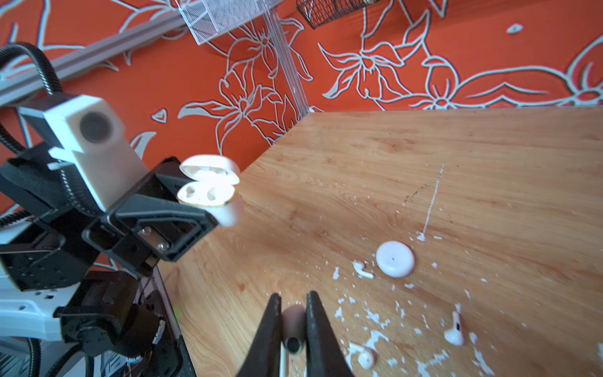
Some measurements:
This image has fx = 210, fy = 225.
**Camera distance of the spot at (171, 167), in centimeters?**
20.3 centimeters

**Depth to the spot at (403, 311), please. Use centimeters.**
26.4 centimeters

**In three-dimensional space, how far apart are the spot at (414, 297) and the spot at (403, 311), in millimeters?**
23 millimeters

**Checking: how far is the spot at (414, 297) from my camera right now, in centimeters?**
27.0 centimeters

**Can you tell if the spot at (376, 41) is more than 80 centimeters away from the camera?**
no

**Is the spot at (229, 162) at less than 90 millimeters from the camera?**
no

